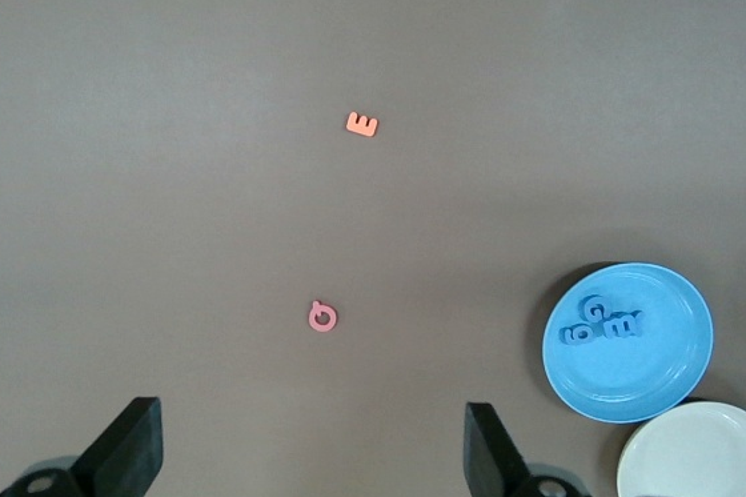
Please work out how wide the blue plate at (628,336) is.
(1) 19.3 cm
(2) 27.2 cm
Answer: (1) 19.3 cm
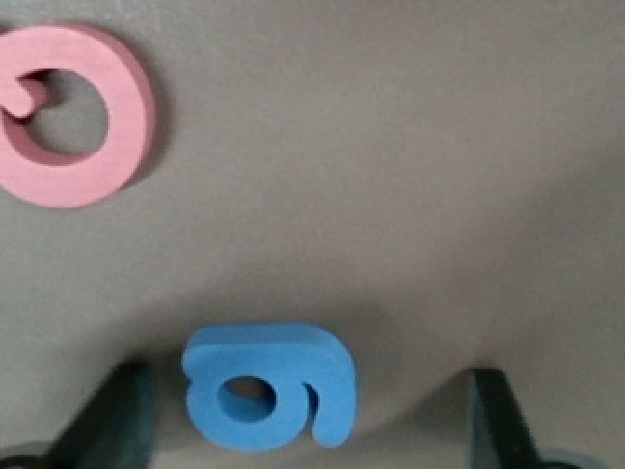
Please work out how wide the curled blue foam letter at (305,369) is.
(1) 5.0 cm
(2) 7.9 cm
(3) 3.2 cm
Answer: (3) 3.2 cm
